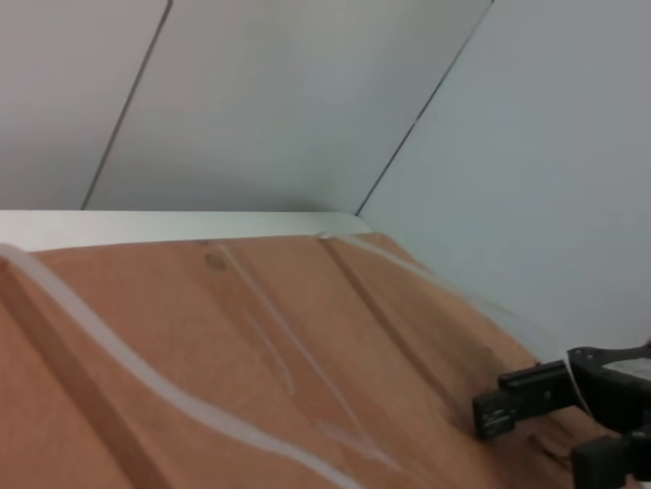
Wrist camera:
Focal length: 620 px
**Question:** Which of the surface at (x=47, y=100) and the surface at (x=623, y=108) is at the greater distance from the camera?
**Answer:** It's the surface at (x=623, y=108).

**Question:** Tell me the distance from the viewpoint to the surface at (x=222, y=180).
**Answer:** About 753mm.

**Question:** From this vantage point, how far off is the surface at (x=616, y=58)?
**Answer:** Somewhere near 695mm.

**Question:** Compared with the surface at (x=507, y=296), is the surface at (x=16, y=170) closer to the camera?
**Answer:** Yes.

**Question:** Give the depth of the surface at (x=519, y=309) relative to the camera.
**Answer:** That's 779mm.

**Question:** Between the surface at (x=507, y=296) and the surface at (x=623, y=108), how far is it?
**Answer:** approx 256mm

